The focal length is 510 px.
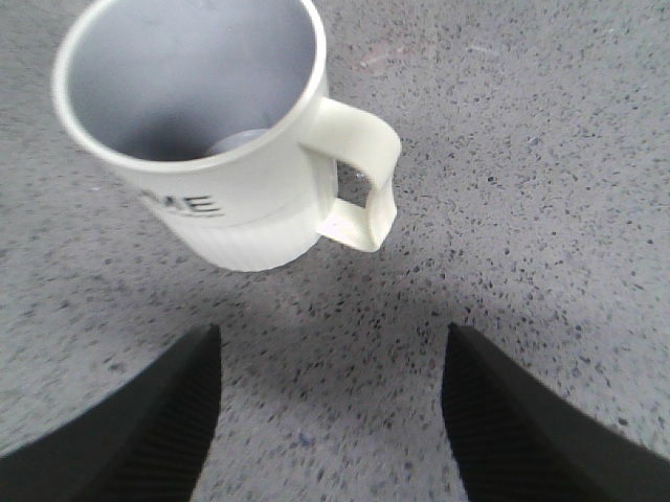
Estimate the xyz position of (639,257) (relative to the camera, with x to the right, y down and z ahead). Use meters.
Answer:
(0.131, 0.008, 0.222)

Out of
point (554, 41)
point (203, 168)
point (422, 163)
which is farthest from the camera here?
point (554, 41)

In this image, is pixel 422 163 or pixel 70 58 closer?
pixel 70 58

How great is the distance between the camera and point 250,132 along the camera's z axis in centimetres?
25.3

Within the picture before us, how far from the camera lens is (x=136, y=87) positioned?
0.19 metres

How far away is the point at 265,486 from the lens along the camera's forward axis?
19.9cm

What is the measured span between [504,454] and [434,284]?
142 mm

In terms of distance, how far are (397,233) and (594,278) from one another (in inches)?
3.34

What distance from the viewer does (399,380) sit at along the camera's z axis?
0.686 feet

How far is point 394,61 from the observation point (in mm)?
272

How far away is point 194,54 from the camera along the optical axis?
0.655 ft

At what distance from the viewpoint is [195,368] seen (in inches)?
3.70

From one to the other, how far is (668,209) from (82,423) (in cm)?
24.4

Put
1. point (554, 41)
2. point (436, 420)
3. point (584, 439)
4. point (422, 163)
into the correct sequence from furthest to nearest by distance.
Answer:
point (554, 41) > point (422, 163) > point (436, 420) > point (584, 439)

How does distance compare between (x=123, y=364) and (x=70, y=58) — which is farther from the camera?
(x=123, y=364)

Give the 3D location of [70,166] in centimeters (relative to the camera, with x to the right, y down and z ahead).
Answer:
(-13.1, -3.6, 26.1)

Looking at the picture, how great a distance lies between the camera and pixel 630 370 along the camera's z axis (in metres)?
0.21

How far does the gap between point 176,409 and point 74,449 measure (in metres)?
0.02

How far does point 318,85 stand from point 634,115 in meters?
0.18

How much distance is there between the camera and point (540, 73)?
0.859 feet

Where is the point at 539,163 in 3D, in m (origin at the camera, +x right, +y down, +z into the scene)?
(0.097, -0.035, 0.242)

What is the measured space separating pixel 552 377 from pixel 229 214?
142 mm
